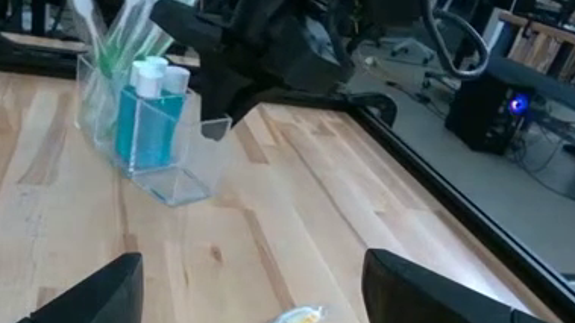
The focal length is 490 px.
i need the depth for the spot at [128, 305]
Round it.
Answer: 0.09 metres
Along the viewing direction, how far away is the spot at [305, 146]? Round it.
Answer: 0.63 metres
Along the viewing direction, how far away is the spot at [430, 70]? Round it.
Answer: 5.27 metres
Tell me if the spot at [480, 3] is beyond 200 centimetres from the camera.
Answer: yes
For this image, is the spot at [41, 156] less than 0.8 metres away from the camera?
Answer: yes
